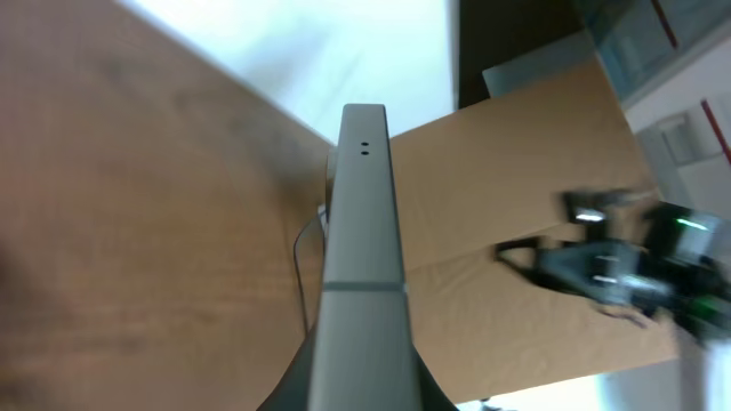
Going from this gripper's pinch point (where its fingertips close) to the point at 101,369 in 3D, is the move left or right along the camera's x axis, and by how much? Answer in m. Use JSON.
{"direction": "left", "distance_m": 0.179}

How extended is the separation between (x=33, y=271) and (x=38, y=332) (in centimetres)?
3.8

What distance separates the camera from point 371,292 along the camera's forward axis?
0.078 meters

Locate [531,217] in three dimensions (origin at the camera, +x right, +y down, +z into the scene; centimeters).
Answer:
(45.7, 3.3, 103.8)

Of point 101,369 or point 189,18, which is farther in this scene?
point 189,18

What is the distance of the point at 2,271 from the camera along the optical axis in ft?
0.699

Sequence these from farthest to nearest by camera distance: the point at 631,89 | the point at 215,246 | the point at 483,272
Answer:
the point at 631,89 > the point at 483,272 > the point at 215,246

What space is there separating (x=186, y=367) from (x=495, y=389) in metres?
0.946

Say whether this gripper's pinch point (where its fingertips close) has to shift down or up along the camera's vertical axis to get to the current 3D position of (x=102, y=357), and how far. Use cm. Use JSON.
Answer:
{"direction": "down", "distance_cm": 7.0}

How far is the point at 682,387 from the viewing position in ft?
1.453

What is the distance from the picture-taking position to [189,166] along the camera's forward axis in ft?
1.345

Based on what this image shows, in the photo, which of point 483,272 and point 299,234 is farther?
point 483,272

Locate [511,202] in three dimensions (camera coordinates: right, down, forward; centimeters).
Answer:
(40.6, -0.9, 105.7)

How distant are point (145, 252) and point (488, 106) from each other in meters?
1.009

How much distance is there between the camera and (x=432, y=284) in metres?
1.097

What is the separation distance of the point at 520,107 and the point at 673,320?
0.771 metres

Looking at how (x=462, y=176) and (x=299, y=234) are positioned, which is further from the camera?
(x=462, y=176)

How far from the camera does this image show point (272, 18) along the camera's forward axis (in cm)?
49.8

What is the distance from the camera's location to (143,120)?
1.194 feet

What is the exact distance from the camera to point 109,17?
365 mm

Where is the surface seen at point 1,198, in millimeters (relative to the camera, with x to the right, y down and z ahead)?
(-224, -5, 225)

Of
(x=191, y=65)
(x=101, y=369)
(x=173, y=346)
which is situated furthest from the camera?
(x=191, y=65)

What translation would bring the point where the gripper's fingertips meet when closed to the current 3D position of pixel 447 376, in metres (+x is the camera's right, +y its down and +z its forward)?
(0.225, 0.453, 0.960)

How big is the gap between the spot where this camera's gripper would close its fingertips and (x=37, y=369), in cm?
23.3

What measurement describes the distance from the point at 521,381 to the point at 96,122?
110.1 centimetres

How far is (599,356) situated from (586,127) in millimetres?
614

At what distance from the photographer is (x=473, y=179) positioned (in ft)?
3.586
